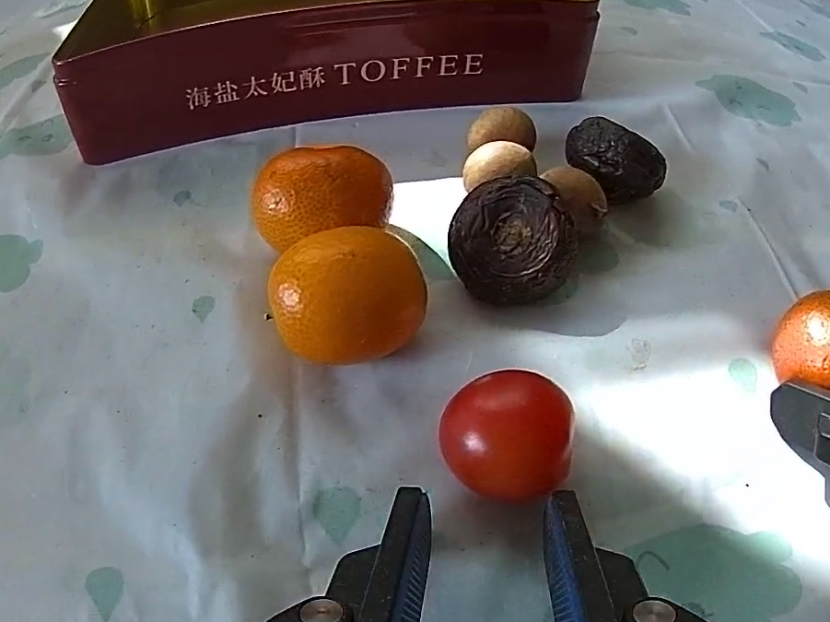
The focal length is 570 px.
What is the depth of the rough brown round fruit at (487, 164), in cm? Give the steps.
Real size ≈ 2.4 cm
Opposite edges: (462, 170), (532, 154)
Size in the image = √((532 - 462)² + (170 - 154)²) = 72 px
Distance = focal length · real size / size in the image = 570 · 2.4 / 72 = 19.0 cm
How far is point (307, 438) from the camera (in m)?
0.14
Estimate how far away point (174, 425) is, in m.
0.13
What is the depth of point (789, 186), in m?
0.23
